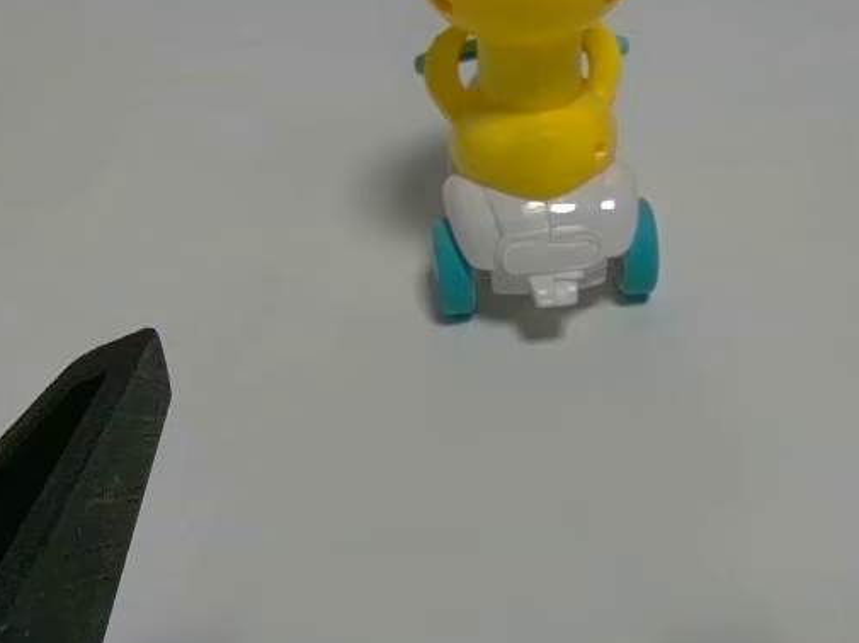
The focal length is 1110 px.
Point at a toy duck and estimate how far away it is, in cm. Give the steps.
Position in the image: (529, 67)
Edge pixels: (417, 61), (625, 47)
Apparent size = √((625 - 417)² + (61 - 47)²) = 208 px
Physical size ≈ 5.2 cm
Depth = focal length × physical size / apparent size = 1110 × 5.2 / 208 = 27.8 cm
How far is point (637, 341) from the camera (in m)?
0.28
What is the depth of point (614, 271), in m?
0.30
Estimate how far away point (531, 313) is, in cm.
29.1
